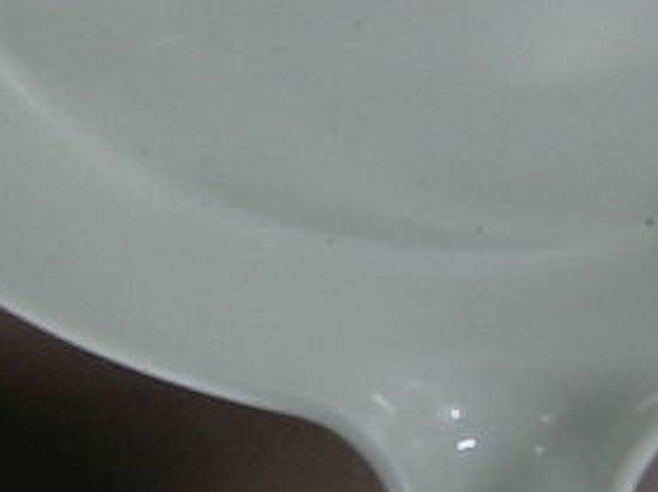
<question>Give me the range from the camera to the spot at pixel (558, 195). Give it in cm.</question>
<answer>approx. 20 cm</answer>
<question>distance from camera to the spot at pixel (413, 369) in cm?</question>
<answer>approx. 16 cm</answer>
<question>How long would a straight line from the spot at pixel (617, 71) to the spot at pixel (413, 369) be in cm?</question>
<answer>approx. 8 cm</answer>
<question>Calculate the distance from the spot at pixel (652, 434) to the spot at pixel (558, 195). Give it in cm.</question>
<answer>approx. 6 cm</answer>
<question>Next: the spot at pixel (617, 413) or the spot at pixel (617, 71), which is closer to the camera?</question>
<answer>the spot at pixel (617, 413)</answer>
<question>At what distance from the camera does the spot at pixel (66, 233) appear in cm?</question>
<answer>approx. 18 cm</answer>
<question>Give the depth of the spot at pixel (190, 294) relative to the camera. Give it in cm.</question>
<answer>approx. 18 cm</answer>
